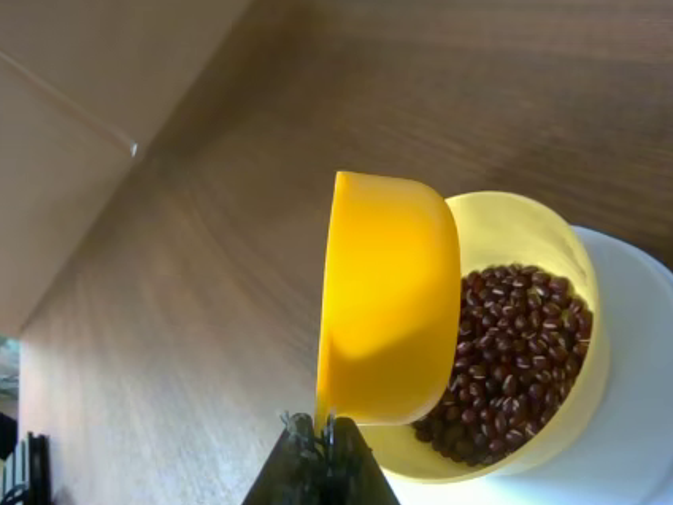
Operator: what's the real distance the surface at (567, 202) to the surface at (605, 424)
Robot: approximately 14.0 centimetres
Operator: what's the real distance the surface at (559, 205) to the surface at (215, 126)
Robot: approximately 52.9 centimetres
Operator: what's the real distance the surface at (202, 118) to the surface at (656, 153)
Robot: approximately 63.0 centimetres
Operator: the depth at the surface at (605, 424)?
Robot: approximately 18.8 centimetres
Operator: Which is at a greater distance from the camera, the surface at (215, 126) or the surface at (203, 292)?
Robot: the surface at (215, 126)
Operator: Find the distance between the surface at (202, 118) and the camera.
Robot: approximately 76.0 centimetres
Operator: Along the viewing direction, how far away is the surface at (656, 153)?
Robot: approximately 26.9 centimetres
